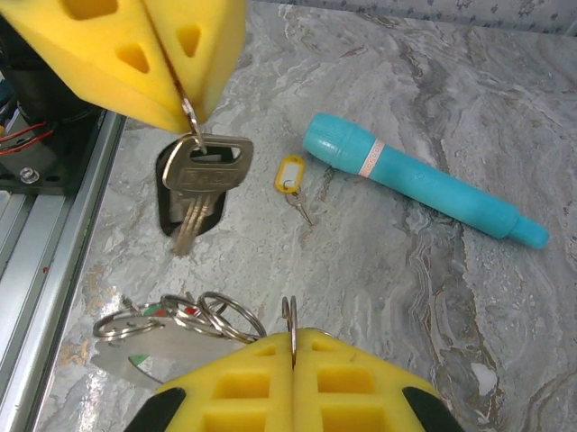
Which direction, right or left, gets the teal tube located at (415, 180) over to the yellow tag located at (288, 174)? left
right or left: gripper position relative to the keys located at (203, 175) in the photo? right
So to get the yellow tag located at (288, 174) to the keys located at (203, 175), are we moving it closer to the camera or farther from the camera? closer
Moving the teal tube located at (415, 180) so it sits at the keys located at (203, 175): farther from the camera, or closer to the camera? closer
